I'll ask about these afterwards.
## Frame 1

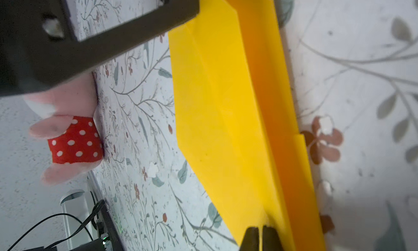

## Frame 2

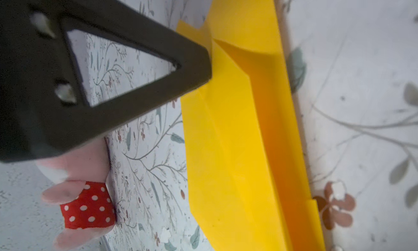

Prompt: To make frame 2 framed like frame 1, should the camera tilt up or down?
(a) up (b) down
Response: b

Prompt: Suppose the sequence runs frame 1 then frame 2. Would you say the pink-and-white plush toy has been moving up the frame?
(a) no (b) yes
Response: a

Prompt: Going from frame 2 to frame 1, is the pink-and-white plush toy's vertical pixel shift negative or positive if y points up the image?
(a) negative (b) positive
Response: b

